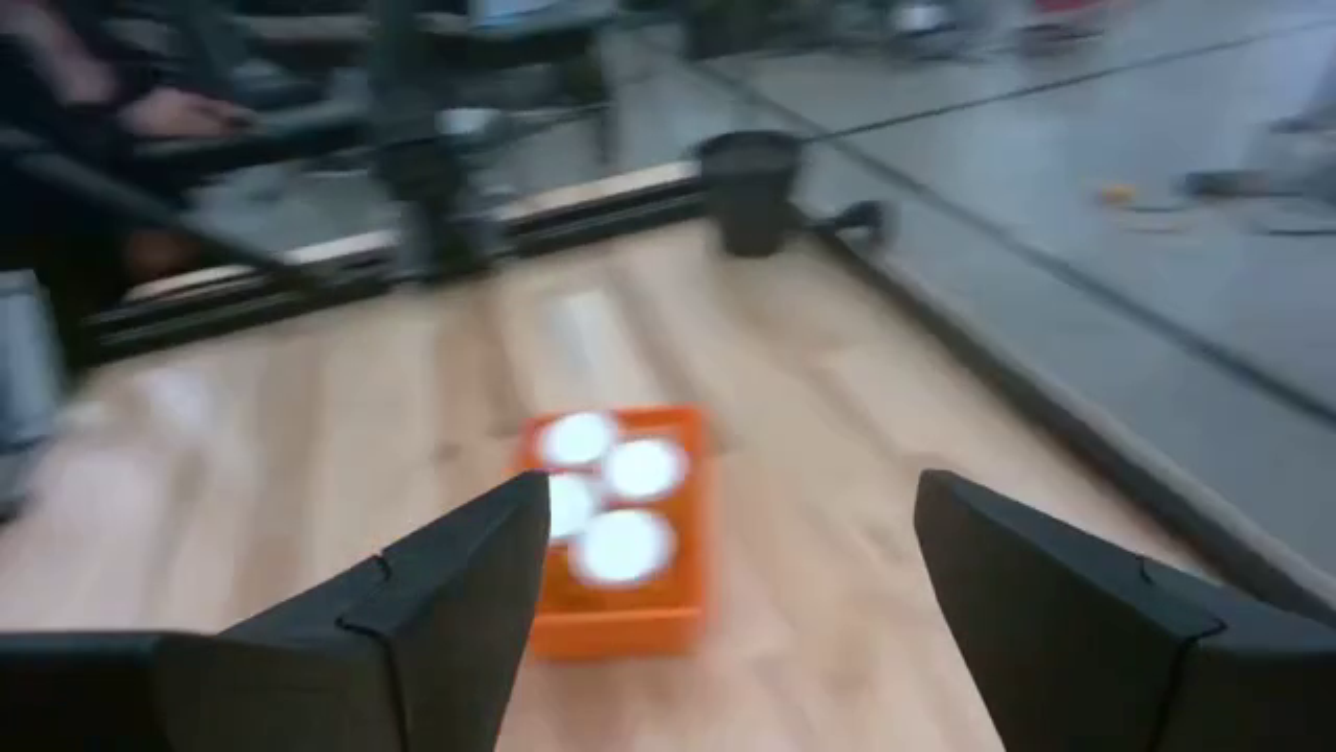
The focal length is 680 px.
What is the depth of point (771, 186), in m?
0.654
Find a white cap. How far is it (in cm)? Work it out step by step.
Location: (623, 546)
Edge pixels: (623, 510), (623, 588)
Size in the image = 588 - 510 = 78 px
True size ≈ 4.1 cm
Depth = focal length * true size / size in the image = 680 * 4.1 / 78 = 35.7 cm
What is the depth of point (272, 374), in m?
0.613
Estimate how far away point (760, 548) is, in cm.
41.0
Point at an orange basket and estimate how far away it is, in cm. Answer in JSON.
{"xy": [595, 623], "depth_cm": 34.6}
